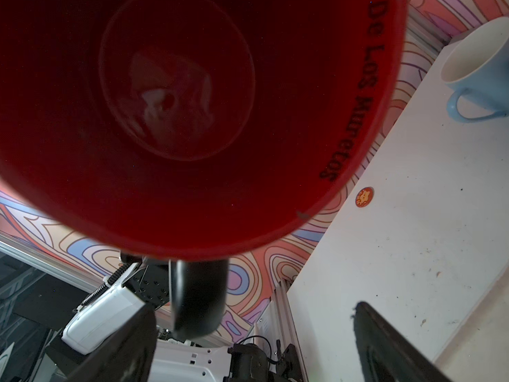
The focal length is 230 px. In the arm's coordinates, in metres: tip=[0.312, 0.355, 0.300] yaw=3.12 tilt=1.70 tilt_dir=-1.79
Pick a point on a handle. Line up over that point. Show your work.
Handle: at (452, 103)
Going straight down, the gripper lands at: (248, 314)
Gap right in the image ≈ 0.231 m
Gap up in the image ≈ 0.240 m
Image right, in the arm's axes = (cos(yaw), sin(yaw)) = (cos(3.12), sin(3.12)) = (-1.000, 0.022)
Image up, in the arm's axes = (-sin(yaw), cos(yaw)) = (-0.022, -1.000)
Move = gap right · image right + gap up · image up = 0.231 · (-1.000, 0.022) + 0.240 · (-0.022, -1.000) = (-0.236, -0.235) m
New position = tip + move = (0.312, 0.355) + (-0.236, -0.235) = (0.076, 0.120) m
Distance to move = √((-0.236)² + (-0.235)²) = 0.333 m
Lined up before the move (within 0.02 m)? 0.333 ≥ 0.02, so no
